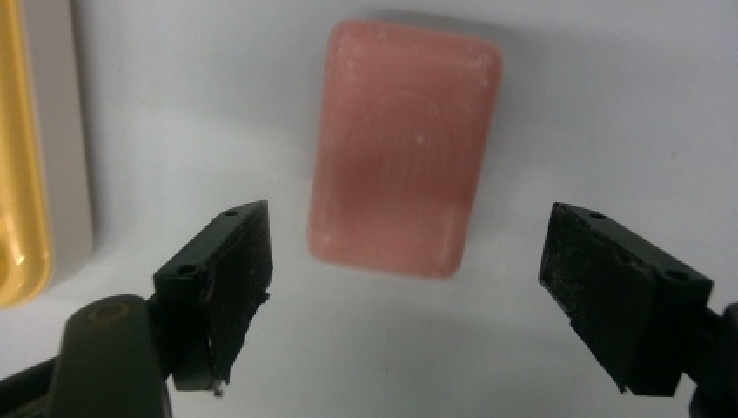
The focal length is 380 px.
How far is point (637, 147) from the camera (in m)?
0.139
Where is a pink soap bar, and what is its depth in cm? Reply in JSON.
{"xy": [413, 77], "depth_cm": 10.8}
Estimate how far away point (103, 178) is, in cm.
15.3
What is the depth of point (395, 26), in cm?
10.9
